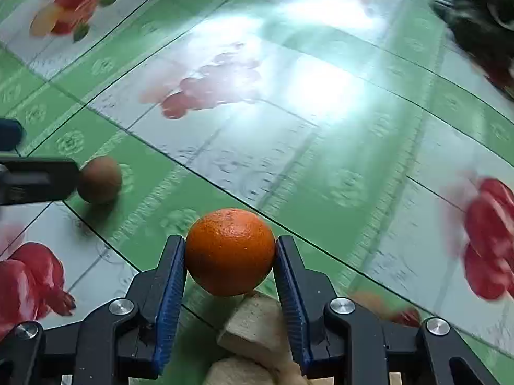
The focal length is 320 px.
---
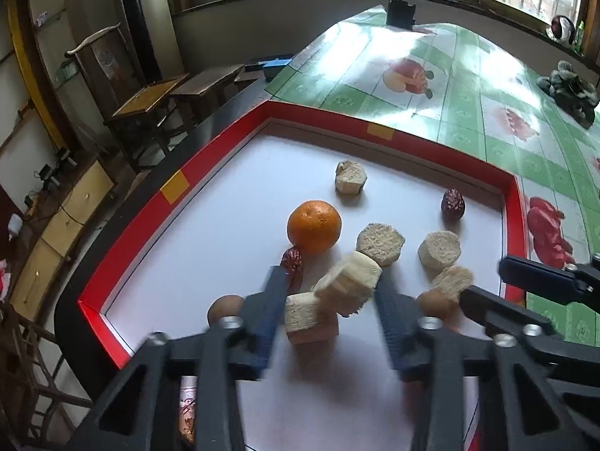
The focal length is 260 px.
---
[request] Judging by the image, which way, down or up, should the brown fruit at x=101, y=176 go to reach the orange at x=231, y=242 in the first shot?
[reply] down
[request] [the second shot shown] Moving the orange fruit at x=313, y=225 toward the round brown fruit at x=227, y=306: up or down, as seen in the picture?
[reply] down
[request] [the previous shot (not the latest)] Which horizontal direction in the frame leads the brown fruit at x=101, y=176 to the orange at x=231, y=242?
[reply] right
